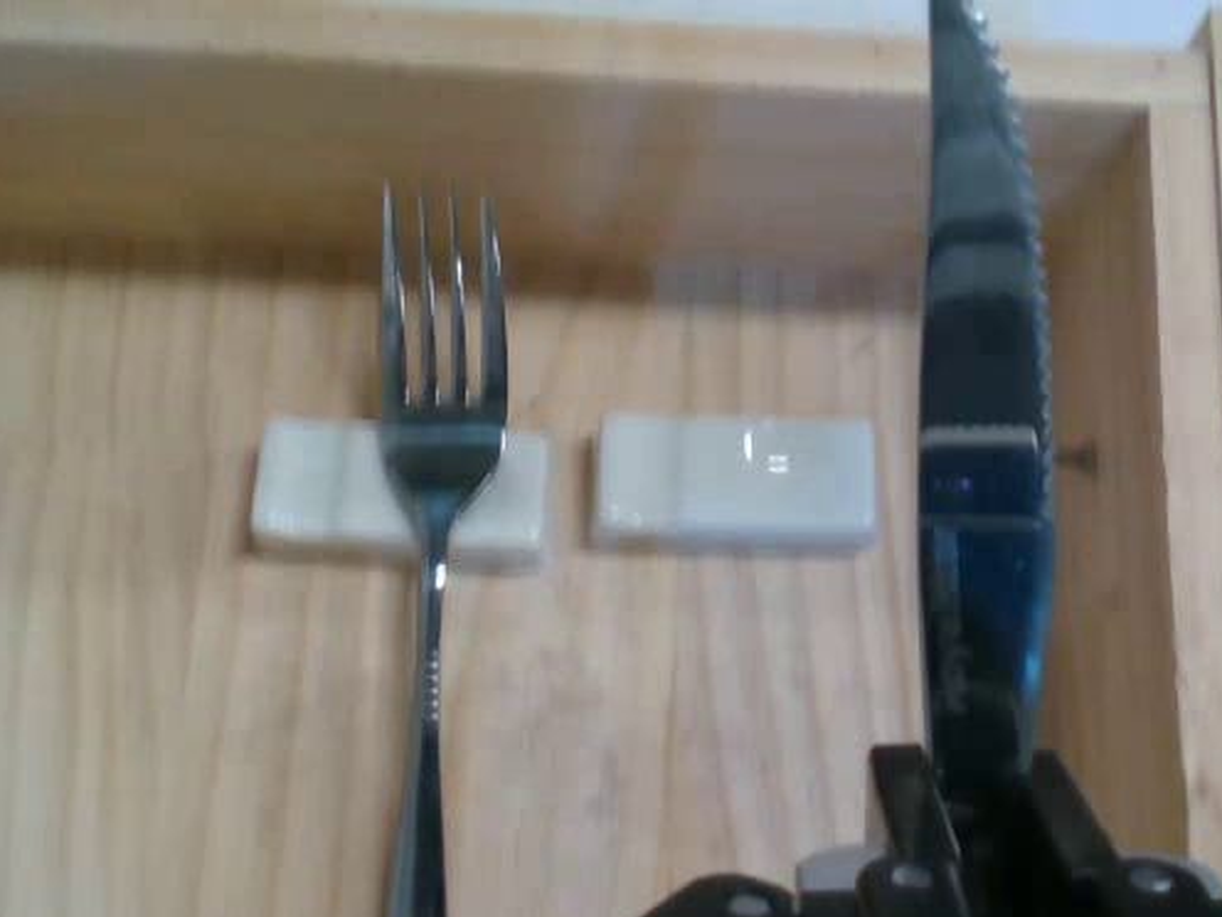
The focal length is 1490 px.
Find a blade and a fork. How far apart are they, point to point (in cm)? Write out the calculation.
Blade: pixel (984, 499), depth ~ 17.2 cm
Fork: pixel (442, 437), depth ~ 38.0 cm
Difference across the image ~ 10.2 cm
Depth difference = 38.0 - 17.2 = 20.8 cm
Straight-line distance = sqrt(difference across the image**2 + depth difference**2) = sqrt(10.2**2 + 20.8**2) = 23.2 cm
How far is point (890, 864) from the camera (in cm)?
14.0
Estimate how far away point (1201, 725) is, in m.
0.308
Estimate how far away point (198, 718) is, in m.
0.383
